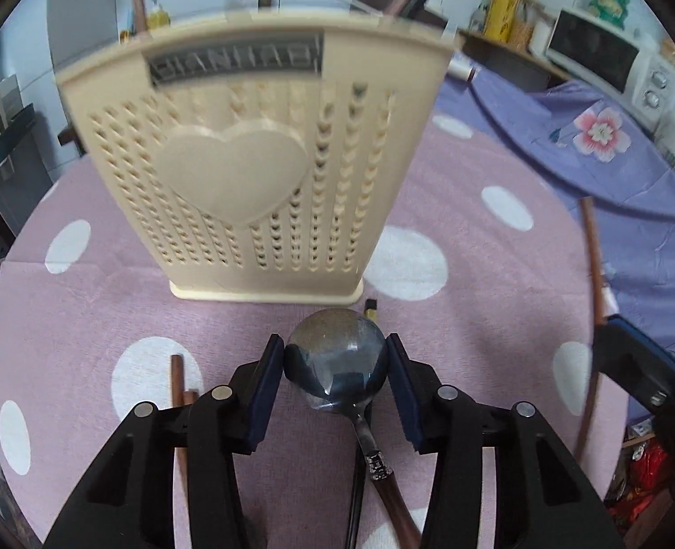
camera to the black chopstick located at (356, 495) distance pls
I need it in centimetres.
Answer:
11.1 cm.
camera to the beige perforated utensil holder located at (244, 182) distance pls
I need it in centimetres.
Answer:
9.1 cm.
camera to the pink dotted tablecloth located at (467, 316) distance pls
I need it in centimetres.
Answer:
18.1 cm.
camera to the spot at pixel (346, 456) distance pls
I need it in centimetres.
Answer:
12.5 cm.
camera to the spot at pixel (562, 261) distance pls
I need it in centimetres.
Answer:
23.1 cm.
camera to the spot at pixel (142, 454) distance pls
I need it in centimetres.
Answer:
4.5 cm.
